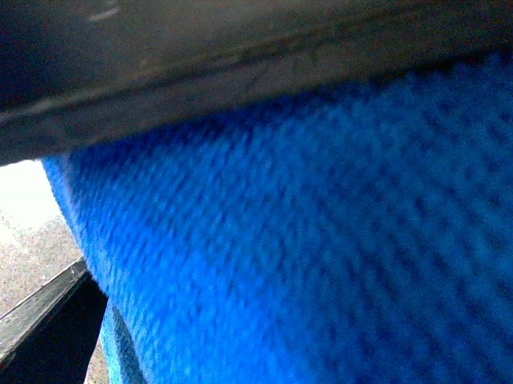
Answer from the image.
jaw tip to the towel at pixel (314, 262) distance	4.9 centimeters
